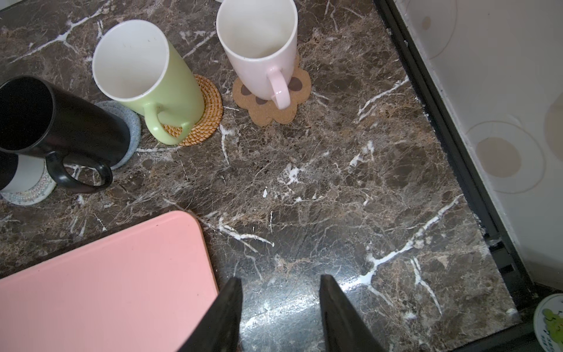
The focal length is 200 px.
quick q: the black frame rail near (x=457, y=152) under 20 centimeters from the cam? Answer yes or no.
No
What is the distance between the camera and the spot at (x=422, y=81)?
Roughly 31 centimeters.
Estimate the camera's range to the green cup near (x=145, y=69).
Depth: 25 centimeters.
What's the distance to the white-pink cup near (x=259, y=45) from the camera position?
26 centimeters, roughly.
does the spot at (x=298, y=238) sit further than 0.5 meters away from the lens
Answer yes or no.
No
